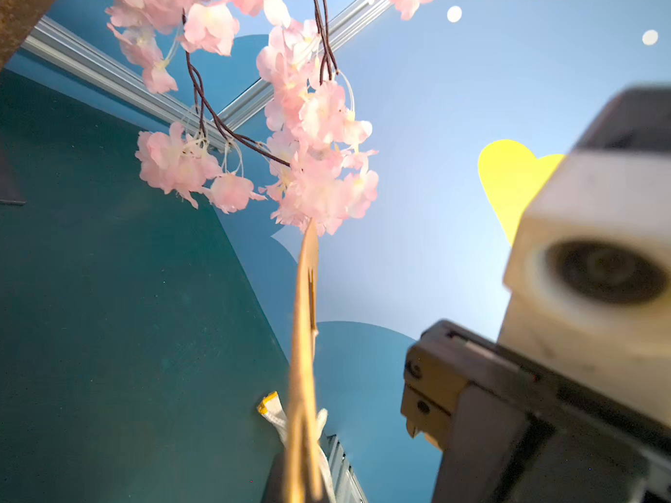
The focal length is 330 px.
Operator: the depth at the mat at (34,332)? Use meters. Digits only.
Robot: 0.254
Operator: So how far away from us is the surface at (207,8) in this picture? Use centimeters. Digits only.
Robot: 21.9
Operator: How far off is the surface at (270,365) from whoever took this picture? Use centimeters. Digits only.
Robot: 61.1
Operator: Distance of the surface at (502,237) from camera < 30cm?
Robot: no
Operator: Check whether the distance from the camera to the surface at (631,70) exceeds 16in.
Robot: yes
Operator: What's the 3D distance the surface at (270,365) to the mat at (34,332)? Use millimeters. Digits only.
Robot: 409
